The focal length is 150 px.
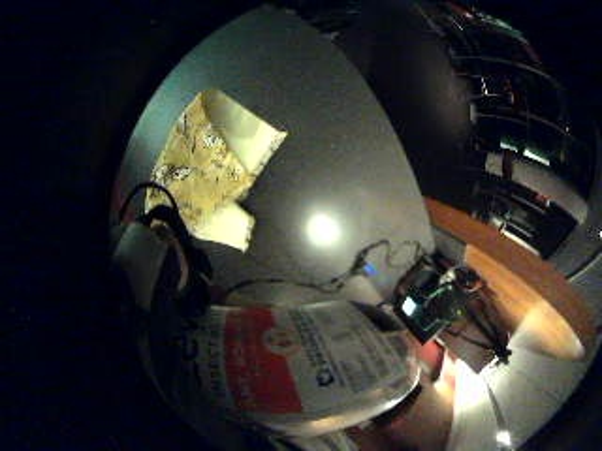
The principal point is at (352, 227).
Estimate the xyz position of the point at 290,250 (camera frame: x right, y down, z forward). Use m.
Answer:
(-0.154, 0.058, 0.360)

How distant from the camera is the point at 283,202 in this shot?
312 mm

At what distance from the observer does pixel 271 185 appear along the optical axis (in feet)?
0.95

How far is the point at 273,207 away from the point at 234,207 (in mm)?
88

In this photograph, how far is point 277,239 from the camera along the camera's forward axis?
0.34 meters

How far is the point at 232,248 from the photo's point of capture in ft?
0.96

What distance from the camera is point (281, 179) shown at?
29.3 cm

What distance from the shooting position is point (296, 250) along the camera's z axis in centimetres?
36.6

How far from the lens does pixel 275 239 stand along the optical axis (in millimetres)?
335

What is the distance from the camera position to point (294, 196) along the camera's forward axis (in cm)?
31.8

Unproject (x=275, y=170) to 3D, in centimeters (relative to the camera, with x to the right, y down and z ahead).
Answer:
(-16.1, -11.9, 28.1)

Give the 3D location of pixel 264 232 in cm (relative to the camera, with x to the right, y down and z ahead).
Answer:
(-20.3, 1.1, 31.7)

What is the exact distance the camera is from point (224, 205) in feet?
0.76
